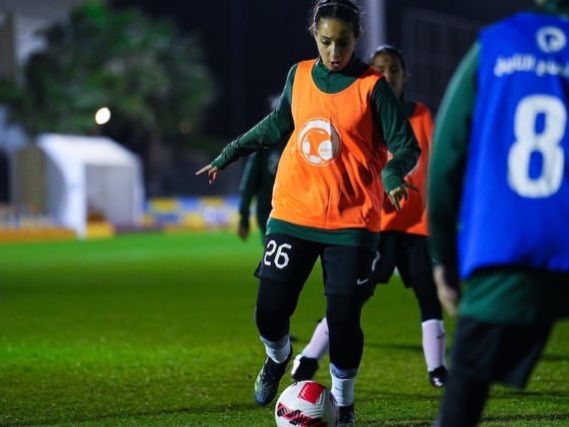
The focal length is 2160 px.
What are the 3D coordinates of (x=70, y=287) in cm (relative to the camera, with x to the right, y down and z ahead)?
(-348, 120, 3512)

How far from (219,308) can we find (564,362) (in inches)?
431

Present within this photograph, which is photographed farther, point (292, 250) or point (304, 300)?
point (304, 300)

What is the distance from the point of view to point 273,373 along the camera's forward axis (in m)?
12.4

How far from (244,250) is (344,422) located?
4519 centimetres

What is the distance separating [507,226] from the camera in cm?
669

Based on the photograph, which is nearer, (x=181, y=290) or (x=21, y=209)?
(x=181, y=290)

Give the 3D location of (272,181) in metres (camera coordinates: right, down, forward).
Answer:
(-0.12, -0.31, 20.93)

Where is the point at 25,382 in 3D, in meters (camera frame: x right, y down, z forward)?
(-1.88, 1.22, 15.69)

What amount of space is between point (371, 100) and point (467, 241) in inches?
165

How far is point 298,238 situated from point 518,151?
4703mm

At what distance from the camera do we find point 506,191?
670cm

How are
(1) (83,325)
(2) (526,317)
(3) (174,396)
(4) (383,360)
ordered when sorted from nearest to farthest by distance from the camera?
(2) (526,317)
(3) (174,396)
(4) (383,360)
(1) (83,325)

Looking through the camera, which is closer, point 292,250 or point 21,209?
point 292,250

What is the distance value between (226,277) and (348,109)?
91.4 feet

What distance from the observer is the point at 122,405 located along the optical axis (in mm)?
13454

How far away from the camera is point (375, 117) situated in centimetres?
1118

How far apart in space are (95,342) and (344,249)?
9.96 meters

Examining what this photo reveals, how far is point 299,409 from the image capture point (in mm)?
11031

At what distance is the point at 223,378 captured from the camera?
1591 centimetres

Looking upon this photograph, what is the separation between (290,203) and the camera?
11391 millimetres

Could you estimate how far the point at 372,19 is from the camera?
42.2 m

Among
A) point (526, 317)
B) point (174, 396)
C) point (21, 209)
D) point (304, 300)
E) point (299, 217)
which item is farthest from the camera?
point (21, 209)
